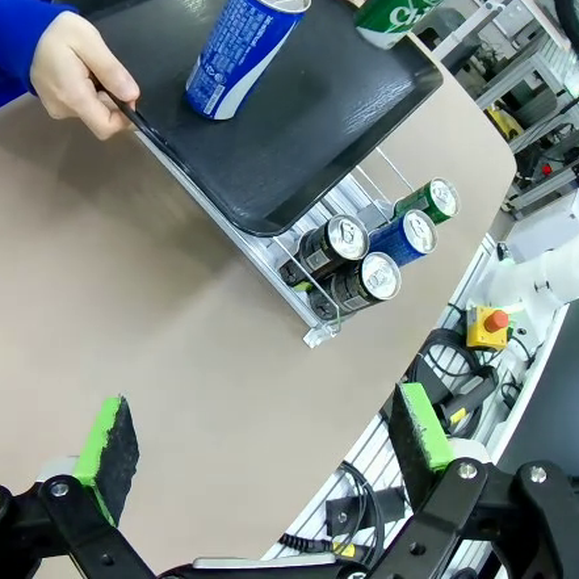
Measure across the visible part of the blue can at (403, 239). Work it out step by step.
Real size ≈ 4.6 cm
Edge pixels: (394, 221), (413, 259)
Apparent size = √((413 - 394)² + (259 - 221)²) = 42 px
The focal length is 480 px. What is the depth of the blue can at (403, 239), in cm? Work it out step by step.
Distance = focal length × real size / apparent size = 480 × 4.6 / 42 = 52.6 cm
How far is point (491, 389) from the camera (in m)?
0.793
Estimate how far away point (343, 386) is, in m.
0.569
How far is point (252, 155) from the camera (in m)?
0.408
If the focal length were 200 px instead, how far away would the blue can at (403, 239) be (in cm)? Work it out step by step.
Distance = focal length × real size / apparent size = 200 × 4.6 / 42 = 21.9 cm
